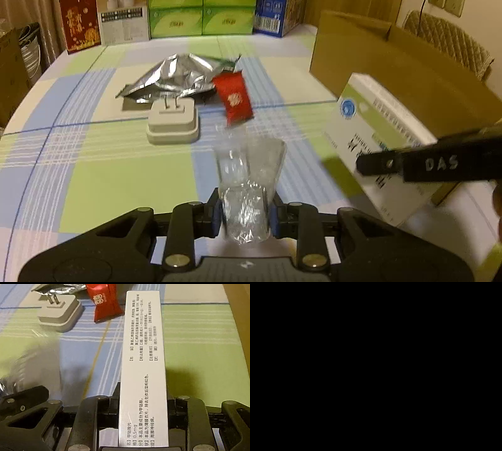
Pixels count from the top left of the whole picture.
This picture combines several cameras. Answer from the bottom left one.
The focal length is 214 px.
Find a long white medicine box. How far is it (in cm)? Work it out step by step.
Position in the image: (143, 364)
Endpoints: (121, 369), (165, 369)
Size in pixels = 165 − 121 = 44 px
Physical size ≈ 2.2 cm
Distance from the camera = focal length × physical size ÷ size in pixels = 214 × 2.2 ÷ 44 = 10.7 cm
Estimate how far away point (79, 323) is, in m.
0.324
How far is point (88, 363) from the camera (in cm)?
26.9
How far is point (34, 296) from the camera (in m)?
0.400
